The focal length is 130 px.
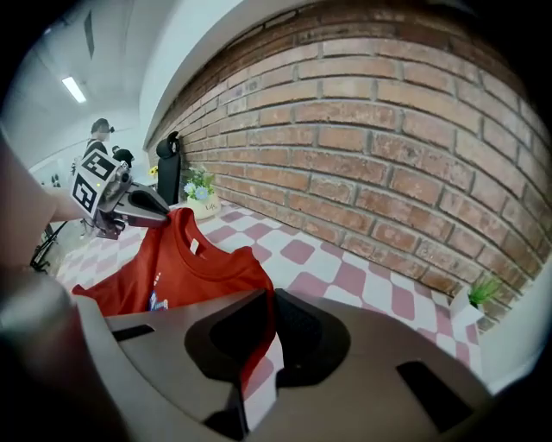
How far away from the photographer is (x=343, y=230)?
0.312 meters

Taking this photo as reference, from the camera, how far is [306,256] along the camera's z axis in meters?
0.306

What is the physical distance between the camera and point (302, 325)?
0.230 ft

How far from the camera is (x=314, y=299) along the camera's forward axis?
82 millimetres

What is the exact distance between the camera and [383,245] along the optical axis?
256mm

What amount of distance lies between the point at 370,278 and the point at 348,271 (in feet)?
0.185

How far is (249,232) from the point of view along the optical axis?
1.261 feet

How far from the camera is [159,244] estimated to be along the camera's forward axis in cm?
20.9

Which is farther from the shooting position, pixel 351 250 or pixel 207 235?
pixel 207 235

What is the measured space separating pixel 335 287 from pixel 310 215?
0.664 feet

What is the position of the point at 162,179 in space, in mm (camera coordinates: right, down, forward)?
(-861, -366, 821)

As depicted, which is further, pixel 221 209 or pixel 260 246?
pixel 221 209

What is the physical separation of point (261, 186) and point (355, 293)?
400mm

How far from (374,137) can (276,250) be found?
336 mm

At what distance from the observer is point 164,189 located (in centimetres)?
81.0

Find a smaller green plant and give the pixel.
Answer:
(479,297)

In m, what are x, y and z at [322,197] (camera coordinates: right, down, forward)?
(0.131, -0.073, 0.320)

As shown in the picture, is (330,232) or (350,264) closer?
(350,264)
